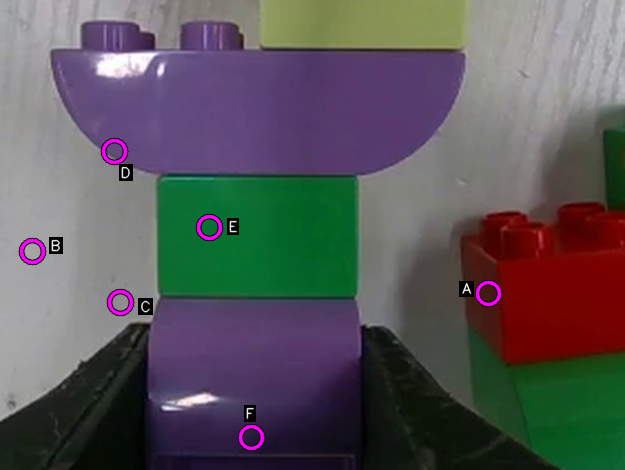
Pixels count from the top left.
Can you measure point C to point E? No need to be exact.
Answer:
around 6 centimetres
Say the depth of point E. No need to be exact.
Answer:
around 14 centimetres
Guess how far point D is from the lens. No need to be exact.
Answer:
around 13 centimetres
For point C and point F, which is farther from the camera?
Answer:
point C
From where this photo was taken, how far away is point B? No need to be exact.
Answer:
around 18 centimetres
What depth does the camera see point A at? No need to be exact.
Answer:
around 16 centimetres
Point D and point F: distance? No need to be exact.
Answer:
around 5 centimetres
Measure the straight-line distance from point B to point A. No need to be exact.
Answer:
around 9 centimetres
